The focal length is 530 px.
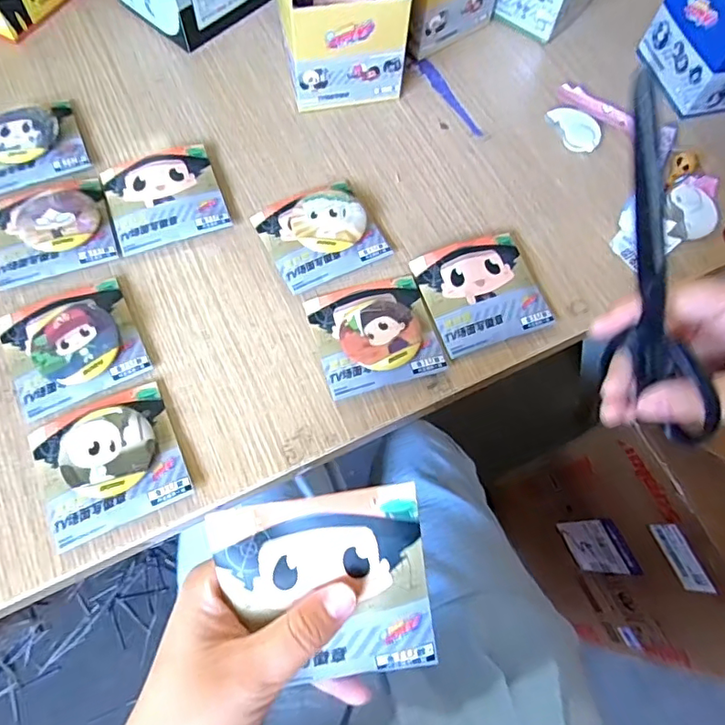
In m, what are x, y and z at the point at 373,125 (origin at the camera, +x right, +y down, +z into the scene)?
(0.009, -0.206, 0.464)

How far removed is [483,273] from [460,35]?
263 mm

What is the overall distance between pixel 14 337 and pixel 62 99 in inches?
8.92

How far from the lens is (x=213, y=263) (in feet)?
1.32

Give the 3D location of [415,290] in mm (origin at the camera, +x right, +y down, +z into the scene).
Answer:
(40, -53, 397)

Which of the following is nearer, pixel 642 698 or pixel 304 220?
pixel 304 220

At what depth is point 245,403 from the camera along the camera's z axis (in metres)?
0.36

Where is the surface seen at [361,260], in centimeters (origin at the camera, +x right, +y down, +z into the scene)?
(-0.1, -7.6, 40.0)

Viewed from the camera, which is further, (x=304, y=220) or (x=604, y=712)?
(x=604, y=712)

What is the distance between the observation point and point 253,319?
38.6cm

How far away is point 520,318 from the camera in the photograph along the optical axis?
0.39 metres

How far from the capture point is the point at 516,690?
16.36 inches

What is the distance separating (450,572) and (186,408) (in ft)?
0.96

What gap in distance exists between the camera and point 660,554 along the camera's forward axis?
0.59 m

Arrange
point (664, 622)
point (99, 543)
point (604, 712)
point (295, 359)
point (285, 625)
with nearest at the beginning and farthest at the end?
point (285, 625), point (99, 543), point (295, 359), point (664, 622), point (604, 712)

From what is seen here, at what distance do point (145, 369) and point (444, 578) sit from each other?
0.32 metres

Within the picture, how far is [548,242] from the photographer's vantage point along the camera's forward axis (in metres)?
0.42

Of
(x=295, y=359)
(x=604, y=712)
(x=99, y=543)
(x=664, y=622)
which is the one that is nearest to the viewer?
(x=99, y=543)

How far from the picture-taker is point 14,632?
91.9 centimetres

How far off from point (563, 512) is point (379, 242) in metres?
0.54

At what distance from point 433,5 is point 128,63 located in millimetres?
273

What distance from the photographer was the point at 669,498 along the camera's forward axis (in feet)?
1.77

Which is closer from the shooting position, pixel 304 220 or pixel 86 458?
pixel 86 458
